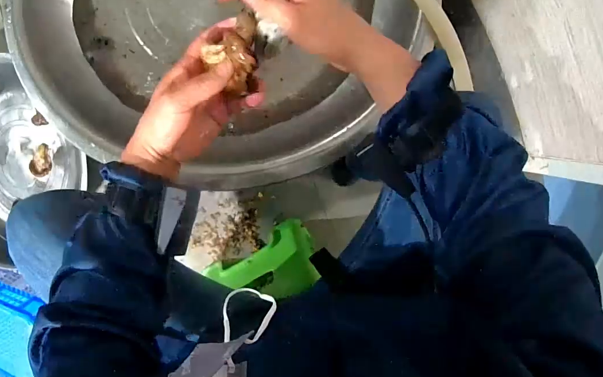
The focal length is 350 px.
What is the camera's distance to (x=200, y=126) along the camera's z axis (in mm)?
334

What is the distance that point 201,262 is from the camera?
851 millimetres

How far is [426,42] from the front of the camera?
1.640ft

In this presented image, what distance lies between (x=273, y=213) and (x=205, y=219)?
6.50 inches

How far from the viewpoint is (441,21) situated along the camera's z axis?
0.476 m

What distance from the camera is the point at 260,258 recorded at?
0.748 metres

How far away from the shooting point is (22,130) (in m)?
0.679

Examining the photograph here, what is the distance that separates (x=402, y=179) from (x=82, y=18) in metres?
0.631

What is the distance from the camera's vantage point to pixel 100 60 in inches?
21.73

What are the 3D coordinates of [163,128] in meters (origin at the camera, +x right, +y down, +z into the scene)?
(-0.126, -0.054, 0.304)

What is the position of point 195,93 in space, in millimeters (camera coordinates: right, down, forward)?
(-92, -83, 294)

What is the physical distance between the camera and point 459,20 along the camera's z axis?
34.24 inches

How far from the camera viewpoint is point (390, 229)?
0.438 metres

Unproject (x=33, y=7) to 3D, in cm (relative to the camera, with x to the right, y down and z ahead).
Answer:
(-45.3, -31.3, 42.2)
